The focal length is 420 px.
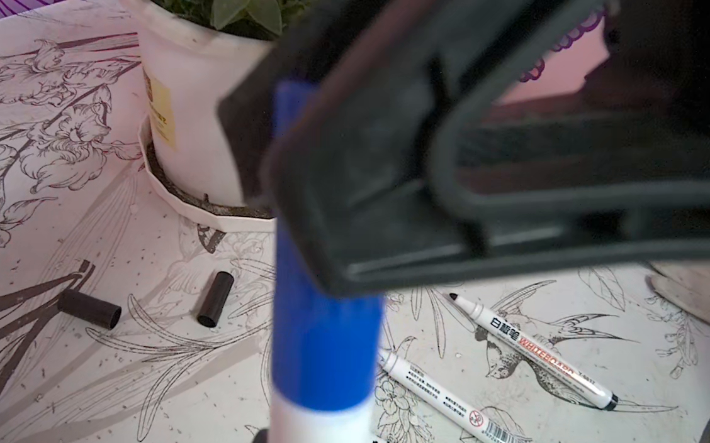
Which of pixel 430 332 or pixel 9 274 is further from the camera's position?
pixel 430 332

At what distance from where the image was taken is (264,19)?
0.19m

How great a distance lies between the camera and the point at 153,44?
0.24 meters

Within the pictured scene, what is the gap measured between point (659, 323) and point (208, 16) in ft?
1.39

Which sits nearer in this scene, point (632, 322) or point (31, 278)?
point (31, 278)

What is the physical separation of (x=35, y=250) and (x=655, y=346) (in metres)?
0.47

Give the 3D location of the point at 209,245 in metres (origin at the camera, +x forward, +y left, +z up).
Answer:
(0.303, 0.109, -0.016)

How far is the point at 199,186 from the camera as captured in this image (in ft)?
1.01

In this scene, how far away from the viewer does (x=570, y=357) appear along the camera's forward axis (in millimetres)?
344

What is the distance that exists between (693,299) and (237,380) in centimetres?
41.1

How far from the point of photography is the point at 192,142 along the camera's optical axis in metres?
0.28

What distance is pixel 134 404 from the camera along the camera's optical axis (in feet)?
0.74

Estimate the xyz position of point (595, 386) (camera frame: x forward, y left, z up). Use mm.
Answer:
(319, -164, -107)

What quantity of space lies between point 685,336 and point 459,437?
0.806ft

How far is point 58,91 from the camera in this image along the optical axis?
0.35 meters

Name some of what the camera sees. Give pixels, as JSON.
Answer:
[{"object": "blue cap", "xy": [324, 344]}]

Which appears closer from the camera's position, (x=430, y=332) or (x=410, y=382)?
(x=410, y=382)

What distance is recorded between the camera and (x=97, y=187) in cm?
30.1
